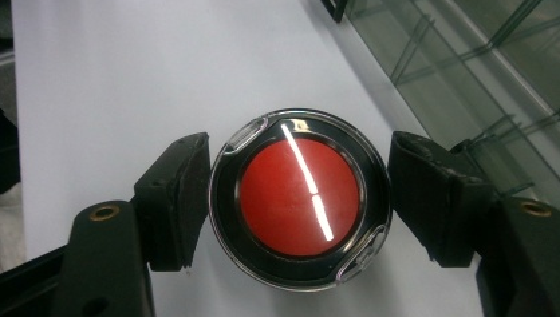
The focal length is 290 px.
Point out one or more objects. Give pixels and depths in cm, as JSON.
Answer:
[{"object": "round red push button", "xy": [299, 197], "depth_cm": 8.7}]

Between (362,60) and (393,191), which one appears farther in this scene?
(362,60)

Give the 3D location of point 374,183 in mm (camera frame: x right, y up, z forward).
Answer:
(29, -8, 89)

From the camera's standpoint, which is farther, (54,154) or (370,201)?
(54,154)

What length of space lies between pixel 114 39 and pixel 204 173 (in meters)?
0.122

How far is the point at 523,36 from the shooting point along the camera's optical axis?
14.0cm

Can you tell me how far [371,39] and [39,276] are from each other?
158 mm

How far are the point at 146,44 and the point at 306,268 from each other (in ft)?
0.482

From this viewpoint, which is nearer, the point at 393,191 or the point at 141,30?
the point at 393,191

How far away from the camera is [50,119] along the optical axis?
0.468 feet

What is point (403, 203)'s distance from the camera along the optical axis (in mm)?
90

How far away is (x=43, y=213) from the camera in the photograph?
12.5cm

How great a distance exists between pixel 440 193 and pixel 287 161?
0.043 m

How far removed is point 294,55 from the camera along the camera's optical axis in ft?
0.513

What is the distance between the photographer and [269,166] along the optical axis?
9.0 cm

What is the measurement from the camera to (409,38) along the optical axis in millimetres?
122

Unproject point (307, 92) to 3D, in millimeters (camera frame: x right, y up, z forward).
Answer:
(14, 33, 147)

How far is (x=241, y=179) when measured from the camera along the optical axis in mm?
90
